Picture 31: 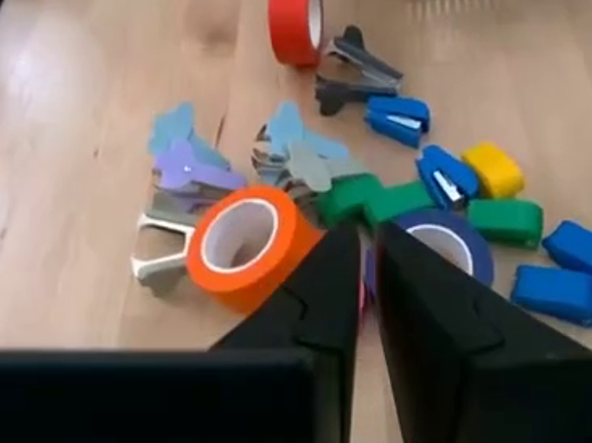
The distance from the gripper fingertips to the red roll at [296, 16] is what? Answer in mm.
244 mm

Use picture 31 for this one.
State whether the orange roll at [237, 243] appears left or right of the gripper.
left

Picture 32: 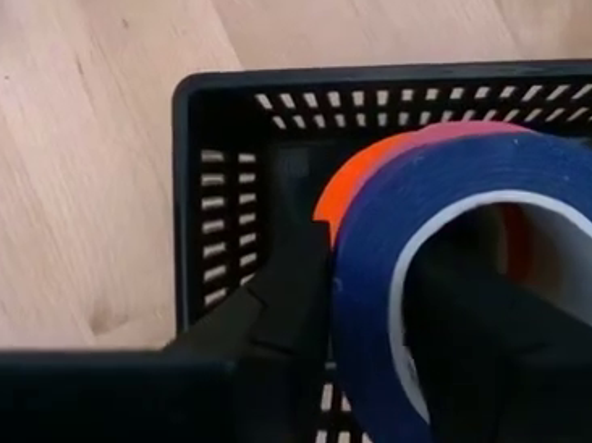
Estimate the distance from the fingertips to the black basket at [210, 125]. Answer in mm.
62 mm

